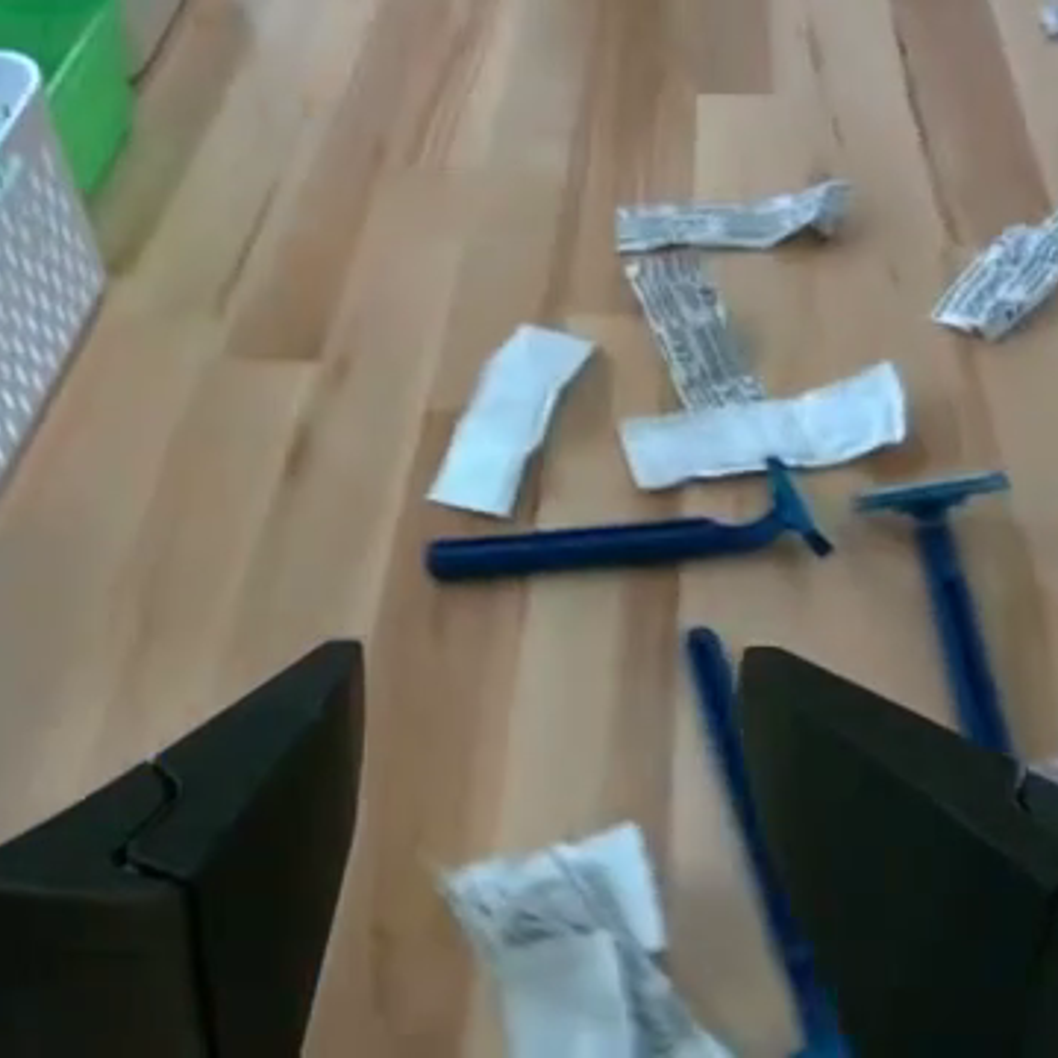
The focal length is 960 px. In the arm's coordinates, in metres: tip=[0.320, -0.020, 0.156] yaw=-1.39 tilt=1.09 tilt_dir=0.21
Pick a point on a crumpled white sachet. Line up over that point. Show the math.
Crumpled white sachet: pixel (551, 912)
Going straight down, the gripper lands at: (549, 1027)
Error right in the image ≈ 0.001 m
Error up in the image ≈ 0.024 m
Image right, in the arm's axes = (cos(yaw), sin(yaw)) = (cos(-1.39), sin(-1.39)) = (0.180, -0.984)
Image up, in the arm's axes = (-sin(yaw), cos(yaw)) = (0.984, 0.180)
Move = error right × image right + error up × image up = 0.001 × (0.180, -0.984) + 0.024 × (0.984, 0.180) = (0.024, 0.003) m
Target = tip + move = (0.320, -0.020) + (0.024, 0.003) = (0.344, -0.017) m
Length of the move = √(0.024² + 0.003²) = 0.024 m
Lined up before moving (within 0.02 m)? 0.024 ≥ 0.02, so no
